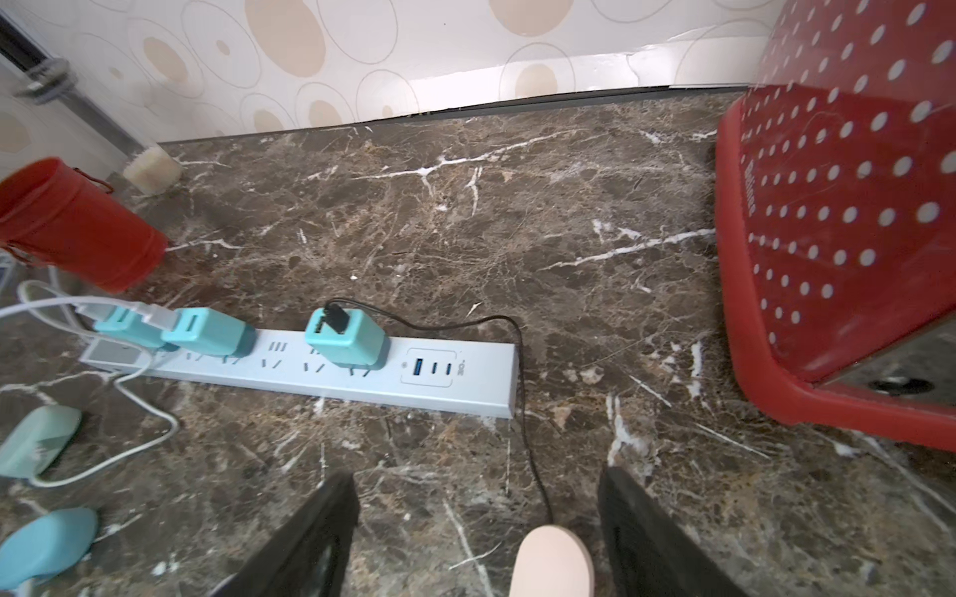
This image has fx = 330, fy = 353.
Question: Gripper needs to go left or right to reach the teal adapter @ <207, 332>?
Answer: left

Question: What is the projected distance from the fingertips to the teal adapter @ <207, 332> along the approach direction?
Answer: 15.5 cm

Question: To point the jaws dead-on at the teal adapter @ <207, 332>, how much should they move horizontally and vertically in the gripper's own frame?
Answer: left: 21.0 cm, down: 5.0 cm

